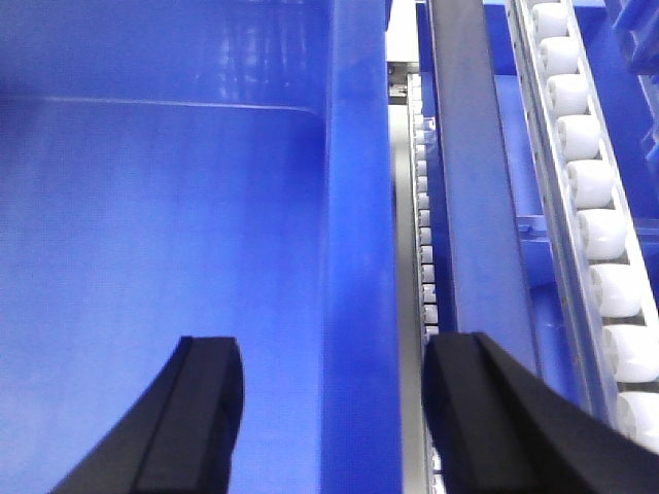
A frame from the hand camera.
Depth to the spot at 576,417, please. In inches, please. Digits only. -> 3.2
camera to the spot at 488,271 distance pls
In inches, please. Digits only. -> 9.9
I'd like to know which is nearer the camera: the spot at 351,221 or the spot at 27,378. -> spot at 351,221
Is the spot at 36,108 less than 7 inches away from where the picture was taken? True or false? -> false
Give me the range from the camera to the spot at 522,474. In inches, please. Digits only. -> 3.0
